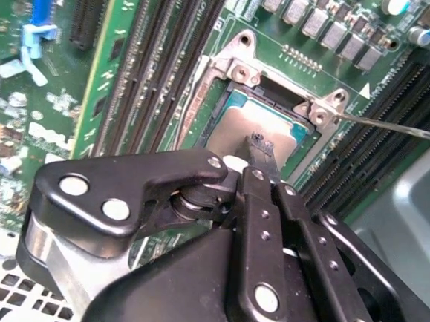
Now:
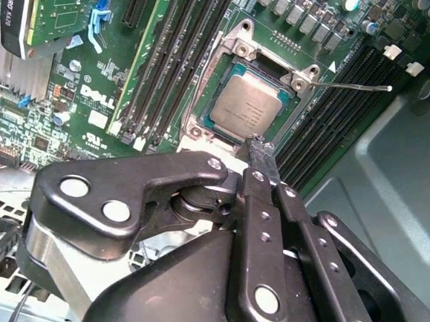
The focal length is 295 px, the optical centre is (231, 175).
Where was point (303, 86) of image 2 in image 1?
[325, 119]
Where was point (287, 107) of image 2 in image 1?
[303, 145]
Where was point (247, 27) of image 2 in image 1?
[247, 42]
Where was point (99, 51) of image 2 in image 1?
[42, 81]
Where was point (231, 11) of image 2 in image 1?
[223, 20]
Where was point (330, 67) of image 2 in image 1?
[361, 92]
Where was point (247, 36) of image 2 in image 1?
[247, 54]
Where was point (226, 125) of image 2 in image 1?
hidden
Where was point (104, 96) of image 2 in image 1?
[62, 136]
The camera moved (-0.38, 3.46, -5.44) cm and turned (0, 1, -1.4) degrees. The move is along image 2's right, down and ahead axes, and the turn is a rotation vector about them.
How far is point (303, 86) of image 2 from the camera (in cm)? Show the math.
Same point in image 1: (325, 119)
Lens distortion: small
Corrected for the turn = (325, 119) rotated by (0, -1, 1.4) degrees = (321, 122)
Parallax in y = 122 - 86 = 36 px
Pixels from centre = 122 - 175 = -53 px
Depth = (focal length * move down - pixels from centre * move ahead) / parallax = (295 * 3.46 - (-53) * (-5.44)) / 36 = (1020.7 - 288.32) / 36 = 732.38 / 36 = 20.3 cm
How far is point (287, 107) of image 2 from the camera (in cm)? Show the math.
Same point in image 1: (303, 145)
Lens distortion: small
Corrected for the turn = (303, 145) rotated by (0, -1, 1.4) degrees = (298, 147)
Parallax in y = 147 - 107 = 40 px
Pixels from centre = 147 - 175 = -28 px
Depth = (focal length * move down - pixels from centre * move ahead) / parallax = (295 * 3.46 - (-28) * (-5.44)) / 40 = (1020.7 - 152.32) / 40 = 868.38 / 40 = 21.7 cm
